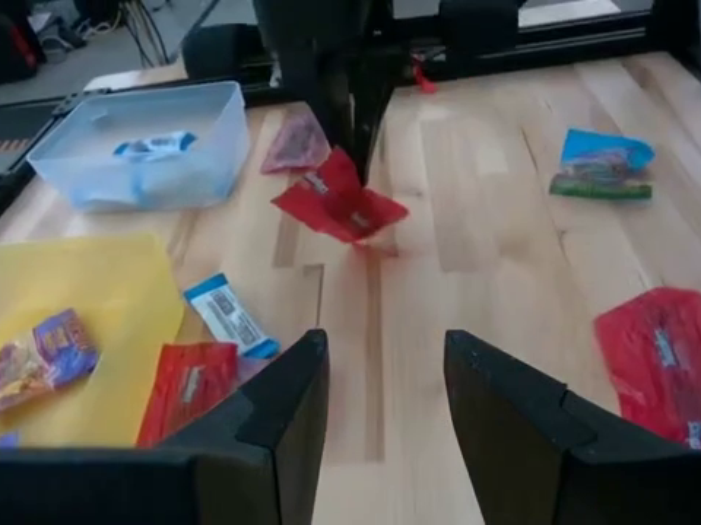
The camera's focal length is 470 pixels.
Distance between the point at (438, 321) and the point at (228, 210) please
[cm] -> 22.8
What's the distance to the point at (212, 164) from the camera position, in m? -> 0.419
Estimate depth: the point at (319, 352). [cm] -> 9.2
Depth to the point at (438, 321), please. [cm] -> 31.2
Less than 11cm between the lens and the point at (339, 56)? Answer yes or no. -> No
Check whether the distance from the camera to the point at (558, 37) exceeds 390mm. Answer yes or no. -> Yes
